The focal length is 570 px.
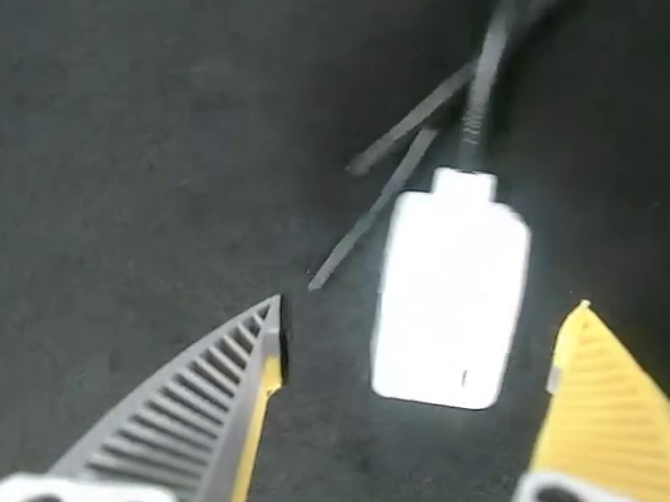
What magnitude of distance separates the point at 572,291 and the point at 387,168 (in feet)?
0.19

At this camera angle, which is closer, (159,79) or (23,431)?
(159,79)

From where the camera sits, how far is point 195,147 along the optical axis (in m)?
0.14

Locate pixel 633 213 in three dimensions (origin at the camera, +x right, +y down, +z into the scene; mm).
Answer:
(73, -9, 143)

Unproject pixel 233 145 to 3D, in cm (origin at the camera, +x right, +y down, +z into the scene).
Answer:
(-2.5, -2.6, 14.1)

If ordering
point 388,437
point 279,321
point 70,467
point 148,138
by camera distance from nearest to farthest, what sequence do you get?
point 70,467
point 279,321
point 148,138
point 388,437

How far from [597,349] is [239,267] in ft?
0.29

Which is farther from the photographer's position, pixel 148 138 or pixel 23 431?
pixel 23 431

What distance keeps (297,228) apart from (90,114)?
59 mm

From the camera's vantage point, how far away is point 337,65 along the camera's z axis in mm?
134

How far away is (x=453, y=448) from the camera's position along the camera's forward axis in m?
0.17

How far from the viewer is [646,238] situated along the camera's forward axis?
0.475 feet

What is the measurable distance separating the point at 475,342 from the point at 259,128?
0.237 feet

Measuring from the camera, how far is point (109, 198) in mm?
146

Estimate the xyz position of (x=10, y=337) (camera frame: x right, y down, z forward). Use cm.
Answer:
(-9.1, 2.4, 16.0)

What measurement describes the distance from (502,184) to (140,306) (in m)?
0.10

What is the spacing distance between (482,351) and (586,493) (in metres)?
0.07

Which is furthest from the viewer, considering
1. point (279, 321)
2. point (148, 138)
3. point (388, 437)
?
point (388, 437)

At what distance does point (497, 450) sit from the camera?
0.543ft

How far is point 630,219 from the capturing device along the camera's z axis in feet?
0.47

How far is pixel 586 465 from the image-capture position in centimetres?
7.8

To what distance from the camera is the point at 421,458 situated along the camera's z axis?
167 mm

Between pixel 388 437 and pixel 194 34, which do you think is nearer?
pixel 194 34
